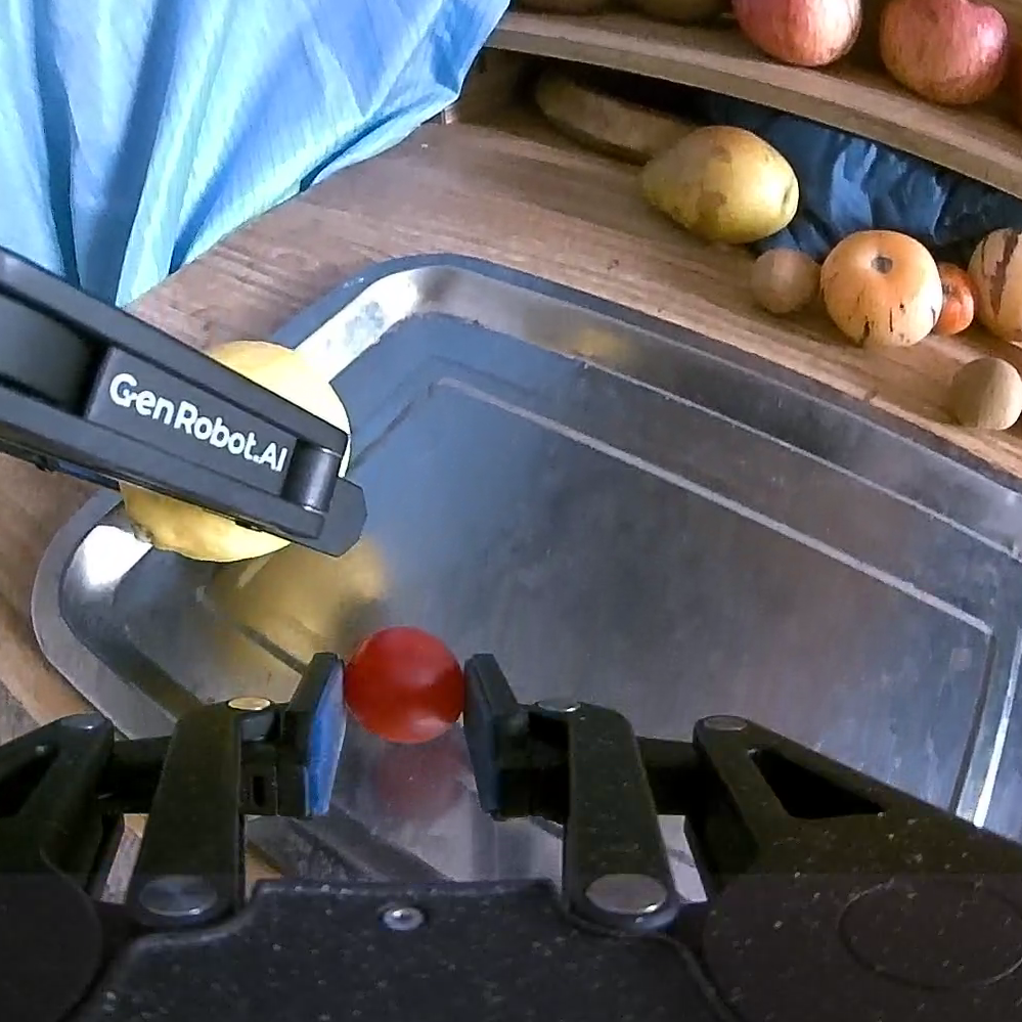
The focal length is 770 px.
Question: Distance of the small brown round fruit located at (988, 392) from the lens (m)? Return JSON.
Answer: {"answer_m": 0.203}

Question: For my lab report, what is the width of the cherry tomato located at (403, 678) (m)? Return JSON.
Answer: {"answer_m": 0.022}

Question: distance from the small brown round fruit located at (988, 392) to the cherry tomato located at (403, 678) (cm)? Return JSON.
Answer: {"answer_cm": 22.1}

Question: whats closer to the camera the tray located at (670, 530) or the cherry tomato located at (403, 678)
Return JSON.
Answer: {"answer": "cherry tomato"}

